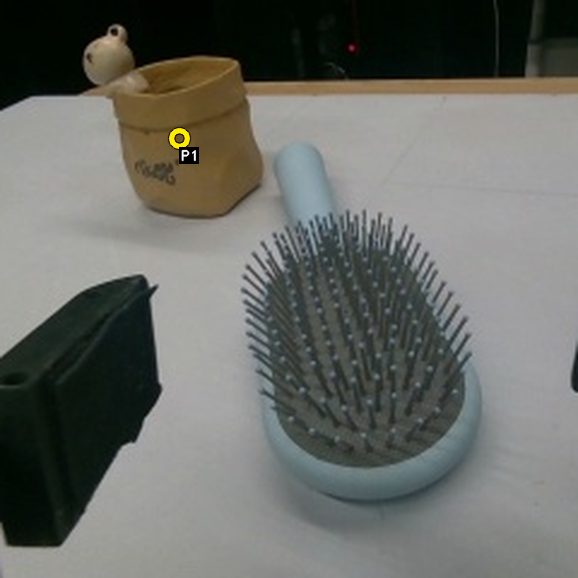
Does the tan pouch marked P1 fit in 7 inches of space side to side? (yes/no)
Yes
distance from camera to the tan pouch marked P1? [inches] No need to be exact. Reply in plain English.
The depth is 11 inches.
